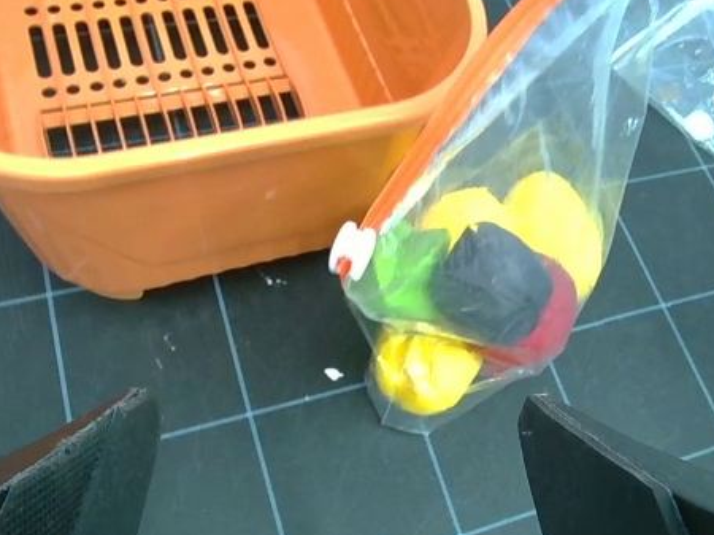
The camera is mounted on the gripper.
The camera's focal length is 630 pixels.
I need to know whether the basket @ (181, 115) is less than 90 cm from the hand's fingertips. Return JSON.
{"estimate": true}

